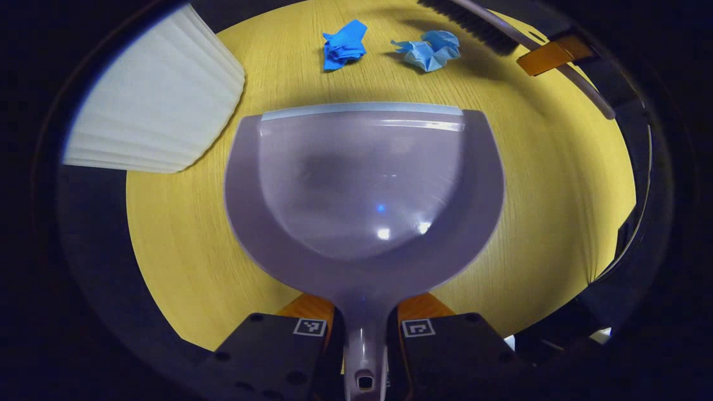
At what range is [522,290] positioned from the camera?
152 millimetres

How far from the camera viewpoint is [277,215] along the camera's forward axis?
5.96 inches

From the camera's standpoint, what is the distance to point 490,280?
15.7 centimetres

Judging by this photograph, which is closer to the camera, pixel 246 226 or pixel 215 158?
pixel 246 226

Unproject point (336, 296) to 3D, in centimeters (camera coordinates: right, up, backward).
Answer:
(-1.2, -6.4, -10.9)

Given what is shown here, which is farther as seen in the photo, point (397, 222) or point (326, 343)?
point (397, 222)

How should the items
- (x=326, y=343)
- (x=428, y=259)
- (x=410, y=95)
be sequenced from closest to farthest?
(x=326, y=343) < (x=428, y=259) < (x=410, y=95)

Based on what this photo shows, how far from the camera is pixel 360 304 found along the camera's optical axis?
10.5 cm

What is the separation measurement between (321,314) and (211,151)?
21.0 cm

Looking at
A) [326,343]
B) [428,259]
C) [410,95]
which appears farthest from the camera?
[410,95]

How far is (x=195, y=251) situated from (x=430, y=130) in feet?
0.916

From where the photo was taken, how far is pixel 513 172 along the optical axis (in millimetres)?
164

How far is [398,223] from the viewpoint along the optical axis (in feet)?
0.491

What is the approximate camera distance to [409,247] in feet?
0.464

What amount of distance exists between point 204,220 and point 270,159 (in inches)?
4.48

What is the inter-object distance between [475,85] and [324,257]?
0.257 meters

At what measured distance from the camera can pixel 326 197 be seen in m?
0.153

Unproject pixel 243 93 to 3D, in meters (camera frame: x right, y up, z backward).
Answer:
(-0.136, 0.143, -0.183)

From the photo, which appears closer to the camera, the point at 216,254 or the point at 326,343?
the point at 326,343

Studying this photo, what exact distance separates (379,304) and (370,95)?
19.9cm

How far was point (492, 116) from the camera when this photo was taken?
0.552 ft

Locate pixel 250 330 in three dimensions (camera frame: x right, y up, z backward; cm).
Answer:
(-4.7, -6.4, -6.3)

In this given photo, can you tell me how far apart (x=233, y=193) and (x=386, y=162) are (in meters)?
0.118
